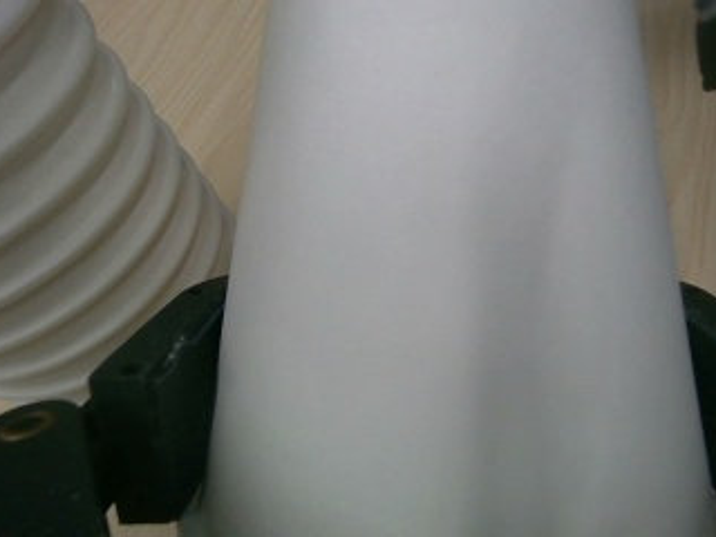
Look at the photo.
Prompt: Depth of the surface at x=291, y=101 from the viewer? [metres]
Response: The camera is 0.066 metres from the surface at x=291, y=101.

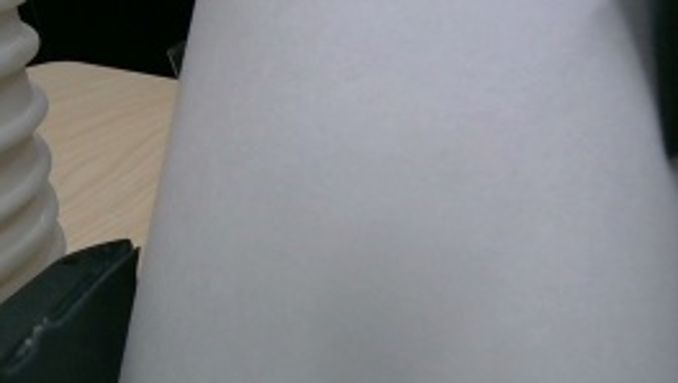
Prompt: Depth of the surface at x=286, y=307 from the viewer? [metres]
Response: The camera is 0.061 metres from the surface at x=286, y=307.

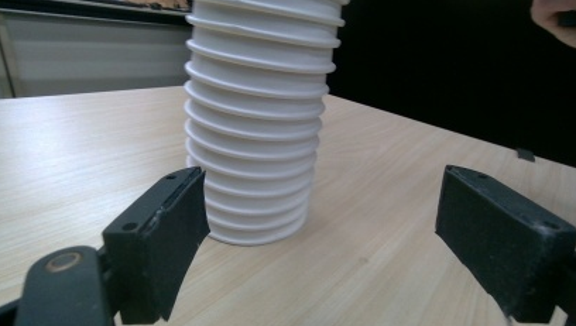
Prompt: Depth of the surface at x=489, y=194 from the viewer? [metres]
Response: The camera is 0.079 metres from the surface at x=489, y=194.

